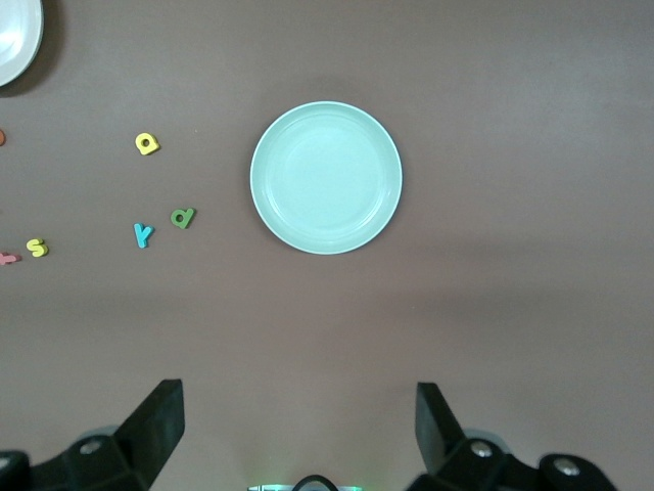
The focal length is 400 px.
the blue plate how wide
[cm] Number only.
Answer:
19.7
